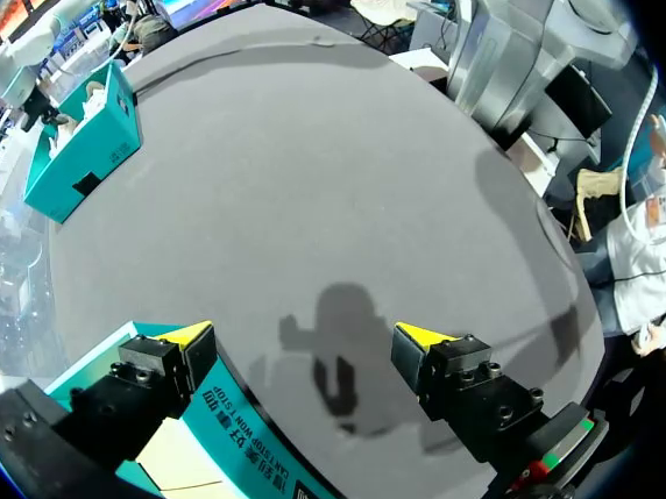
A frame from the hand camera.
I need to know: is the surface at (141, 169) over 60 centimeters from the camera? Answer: no
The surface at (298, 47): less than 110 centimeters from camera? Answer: yes
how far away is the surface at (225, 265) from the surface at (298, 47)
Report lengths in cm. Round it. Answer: 56 centimeters
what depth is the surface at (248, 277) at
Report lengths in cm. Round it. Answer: 31 centimeters
